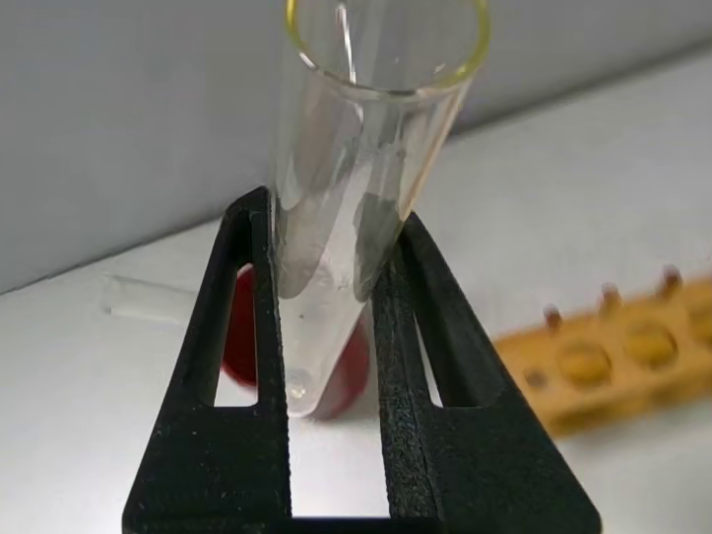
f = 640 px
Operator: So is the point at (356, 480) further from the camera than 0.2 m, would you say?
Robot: Yep
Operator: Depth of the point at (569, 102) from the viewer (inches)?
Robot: I'd estimate 18.7 in.
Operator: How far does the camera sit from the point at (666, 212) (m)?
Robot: I'd say 0.429 m.
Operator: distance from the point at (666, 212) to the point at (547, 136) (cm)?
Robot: 9.2 cm or so.
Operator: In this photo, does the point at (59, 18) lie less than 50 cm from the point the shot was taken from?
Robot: Yep
